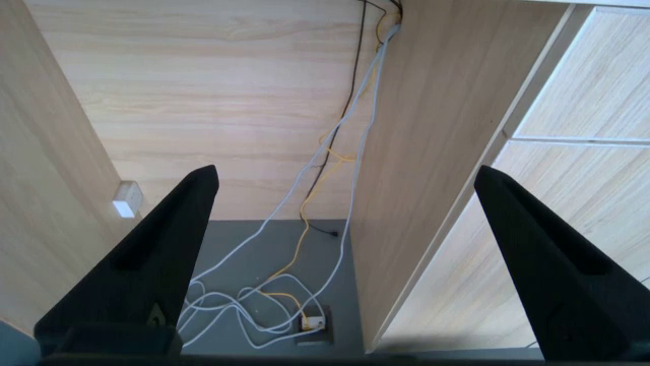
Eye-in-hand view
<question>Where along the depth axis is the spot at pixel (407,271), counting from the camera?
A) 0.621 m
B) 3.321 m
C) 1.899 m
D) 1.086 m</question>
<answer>A</answer>
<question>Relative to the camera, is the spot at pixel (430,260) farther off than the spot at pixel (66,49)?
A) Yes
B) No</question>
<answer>B</answer>
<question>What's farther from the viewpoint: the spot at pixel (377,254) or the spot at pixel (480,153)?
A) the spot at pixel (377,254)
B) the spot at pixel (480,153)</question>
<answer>A</answer>
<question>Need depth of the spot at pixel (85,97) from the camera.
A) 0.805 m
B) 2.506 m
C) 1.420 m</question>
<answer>A</answer>
